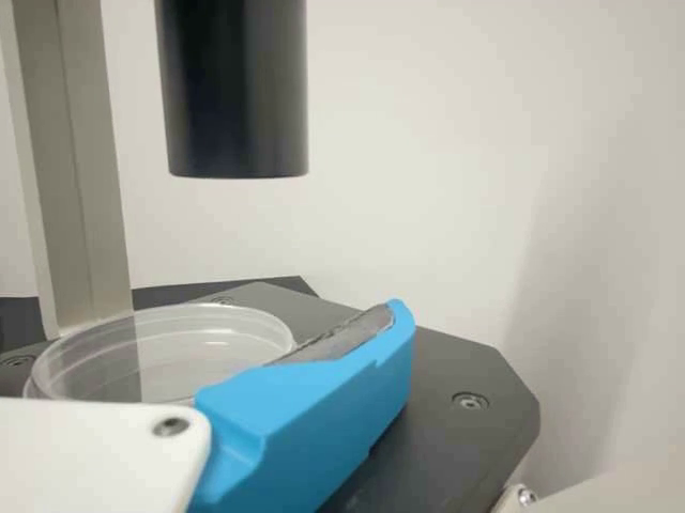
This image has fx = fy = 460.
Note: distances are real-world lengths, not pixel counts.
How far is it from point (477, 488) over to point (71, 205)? 22.3 centimeters.
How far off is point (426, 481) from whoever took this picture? 12.3 centimeters.
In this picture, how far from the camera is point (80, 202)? 24.0 centimeters.
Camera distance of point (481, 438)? 13.5 centimeters.
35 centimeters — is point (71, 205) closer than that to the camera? Yes.
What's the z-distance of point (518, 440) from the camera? 13.6 centimeters.
